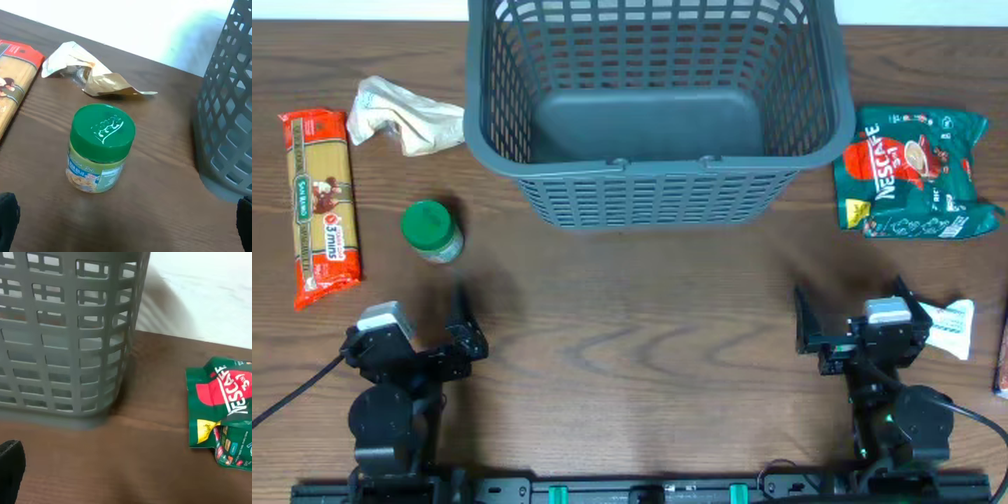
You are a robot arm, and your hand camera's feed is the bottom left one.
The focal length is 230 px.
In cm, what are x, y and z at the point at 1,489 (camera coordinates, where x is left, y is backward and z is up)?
(4.4, -8.8, -4.0)

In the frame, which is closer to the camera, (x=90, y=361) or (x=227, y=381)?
(x=90, y=361)

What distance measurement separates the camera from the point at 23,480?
25.7 cm

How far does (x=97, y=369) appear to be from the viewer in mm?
241

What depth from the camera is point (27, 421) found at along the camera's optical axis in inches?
12.55

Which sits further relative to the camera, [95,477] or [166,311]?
[166,311]

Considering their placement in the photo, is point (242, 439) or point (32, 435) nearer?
point (242, 439)

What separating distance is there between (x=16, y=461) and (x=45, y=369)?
0.505 feet

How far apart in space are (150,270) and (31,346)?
41.9cm

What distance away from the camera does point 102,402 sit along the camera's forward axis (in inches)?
11.32

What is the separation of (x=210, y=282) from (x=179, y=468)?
43.9 centimetres

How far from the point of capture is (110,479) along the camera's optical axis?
26.0 centimetres

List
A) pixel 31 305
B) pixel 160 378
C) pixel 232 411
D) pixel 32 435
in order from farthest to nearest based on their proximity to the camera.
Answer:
pixel 160 378 > pixel 32 435 > pixel 232 411 > pixel 31 305

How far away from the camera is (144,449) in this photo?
29.6 cm

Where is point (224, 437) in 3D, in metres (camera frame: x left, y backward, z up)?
(-0.119, -0.261, -0.073)

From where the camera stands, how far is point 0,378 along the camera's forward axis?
25.4 centimetres

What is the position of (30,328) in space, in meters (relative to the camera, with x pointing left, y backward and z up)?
(0.077, -0.196, 0.040)

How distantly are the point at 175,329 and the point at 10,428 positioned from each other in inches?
17.58

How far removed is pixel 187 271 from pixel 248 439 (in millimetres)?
421

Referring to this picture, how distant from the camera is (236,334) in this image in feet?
1.874

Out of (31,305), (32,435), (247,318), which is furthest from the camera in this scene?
(247,318)

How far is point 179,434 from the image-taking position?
1.047 ft

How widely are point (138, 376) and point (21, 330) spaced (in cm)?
25.9
